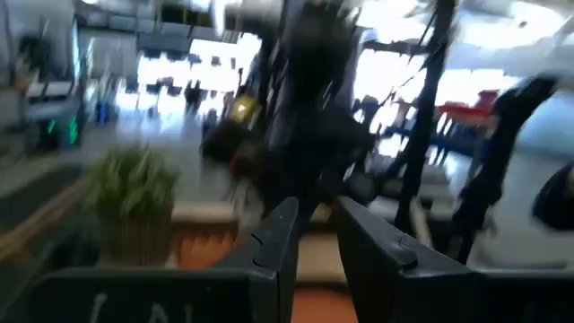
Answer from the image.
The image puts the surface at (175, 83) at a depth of 14.7ft.
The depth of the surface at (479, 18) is 9.0ft.
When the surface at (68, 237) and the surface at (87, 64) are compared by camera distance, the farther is the surface at (87, 64).
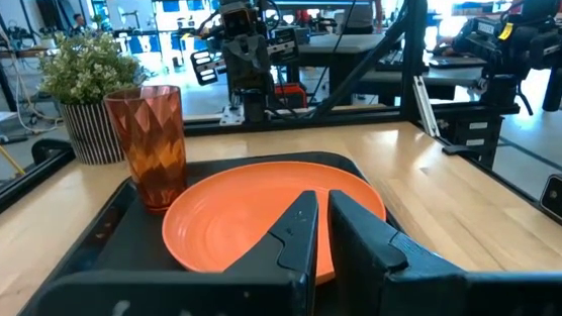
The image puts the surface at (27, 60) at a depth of 13.3ft.
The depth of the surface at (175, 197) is 1.5ft.
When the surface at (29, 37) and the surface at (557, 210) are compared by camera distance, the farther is the surface at (29, 37).
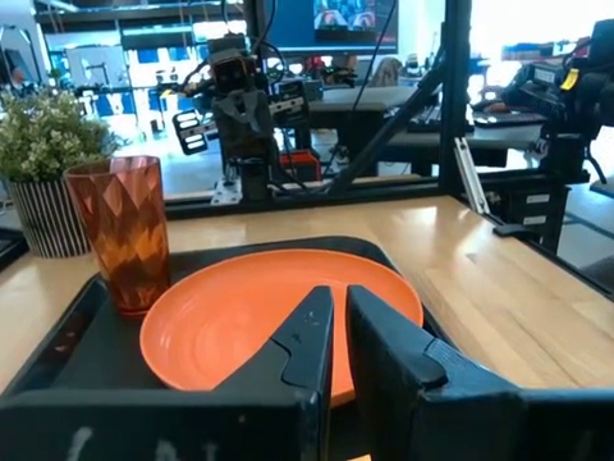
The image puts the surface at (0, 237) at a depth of 2.1ft.
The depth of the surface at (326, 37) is 3.9ft.
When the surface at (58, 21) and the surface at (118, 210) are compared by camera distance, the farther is the surface at (58, 21).
